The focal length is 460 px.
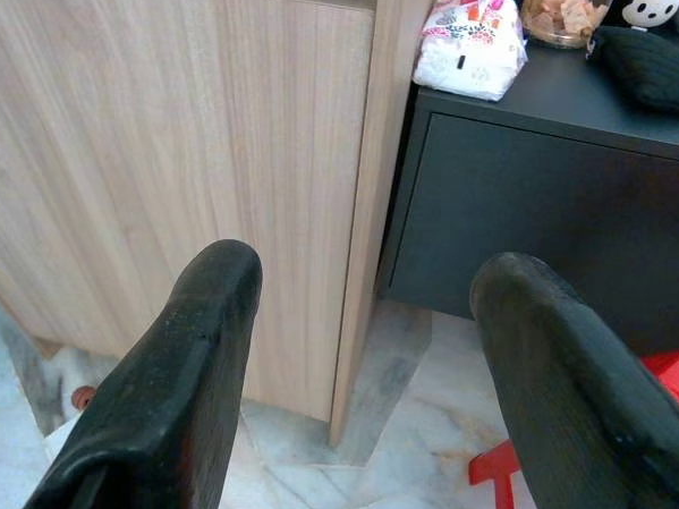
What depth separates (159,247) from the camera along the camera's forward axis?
505mm

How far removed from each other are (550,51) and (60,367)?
94.8cm

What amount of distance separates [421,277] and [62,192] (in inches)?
18.27

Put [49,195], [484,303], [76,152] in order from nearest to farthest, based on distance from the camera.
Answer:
[484,303] < [76,152] < [49,195]

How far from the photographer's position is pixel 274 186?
15.60 inches

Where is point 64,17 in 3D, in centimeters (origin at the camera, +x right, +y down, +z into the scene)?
(-20.2, -17.3, 33.3)

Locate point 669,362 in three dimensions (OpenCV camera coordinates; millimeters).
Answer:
(311, 102, 434)

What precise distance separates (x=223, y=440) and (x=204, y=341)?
0.022 m

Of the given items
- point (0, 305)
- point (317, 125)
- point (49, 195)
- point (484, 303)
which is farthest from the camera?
point (0, 305)

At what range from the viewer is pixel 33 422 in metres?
0.771

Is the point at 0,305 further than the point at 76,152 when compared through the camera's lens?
Yes

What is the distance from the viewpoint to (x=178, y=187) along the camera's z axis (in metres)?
0.429

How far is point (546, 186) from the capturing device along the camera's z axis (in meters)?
0.519

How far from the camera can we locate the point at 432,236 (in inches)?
24.12

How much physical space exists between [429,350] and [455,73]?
23.19 inches

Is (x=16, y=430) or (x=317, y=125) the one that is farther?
(x=16, y=430)

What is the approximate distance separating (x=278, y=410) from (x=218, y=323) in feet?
2.613

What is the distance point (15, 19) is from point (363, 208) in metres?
0.303

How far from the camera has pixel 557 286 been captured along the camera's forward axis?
8.3 cm

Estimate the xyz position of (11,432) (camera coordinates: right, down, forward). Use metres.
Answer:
(-0.547, 0.298, 0.759)

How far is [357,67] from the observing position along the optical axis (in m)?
0.304

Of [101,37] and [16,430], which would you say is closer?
[101,37]

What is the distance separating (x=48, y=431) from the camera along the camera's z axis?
76.2cm
